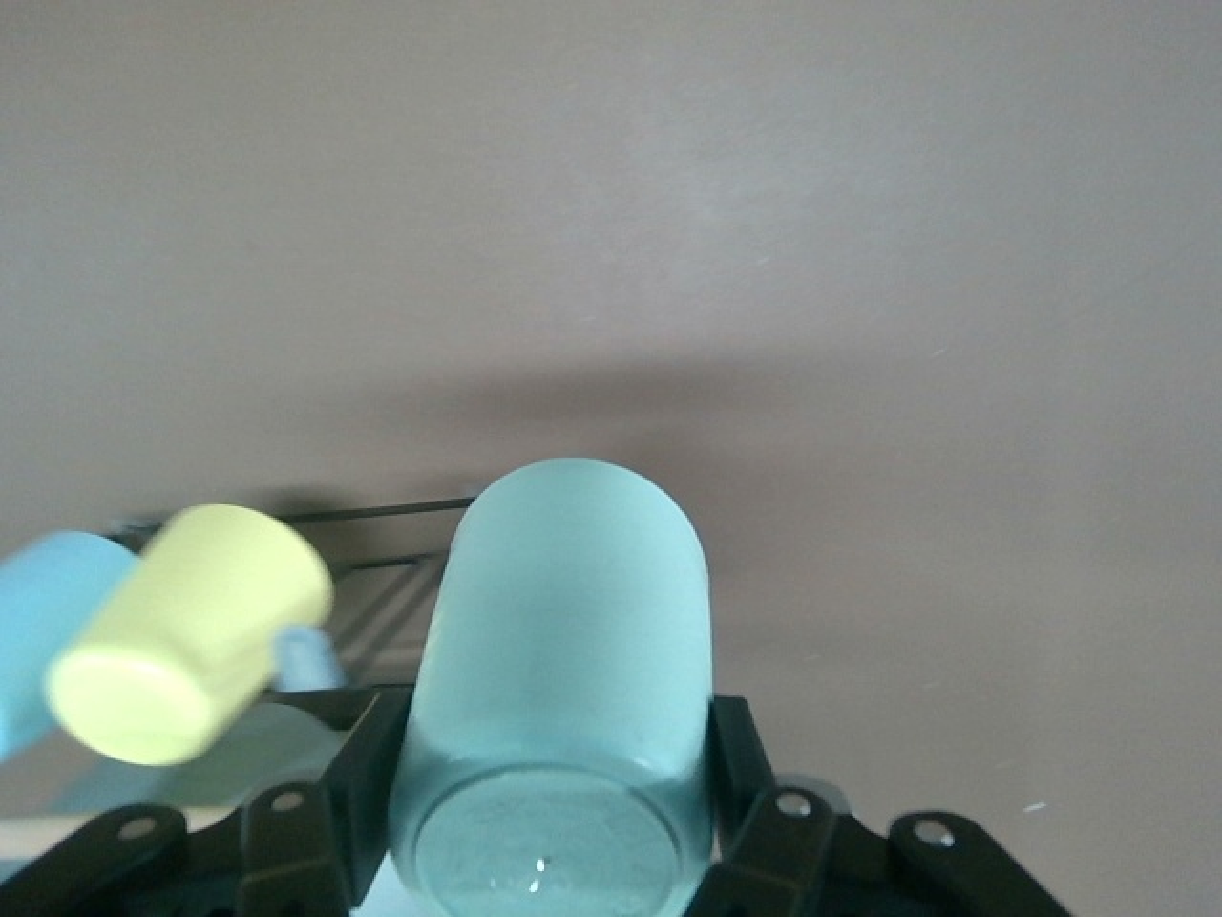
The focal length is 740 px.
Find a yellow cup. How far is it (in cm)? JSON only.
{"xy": [182, 635], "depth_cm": 25.8}
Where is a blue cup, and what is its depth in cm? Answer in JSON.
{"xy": [50, 623], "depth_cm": 28.9}
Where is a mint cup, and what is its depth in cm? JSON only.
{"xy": [566, 669], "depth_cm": 12.6}
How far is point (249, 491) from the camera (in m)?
0.404
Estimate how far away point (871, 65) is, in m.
0.336
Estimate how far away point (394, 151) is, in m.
0.358
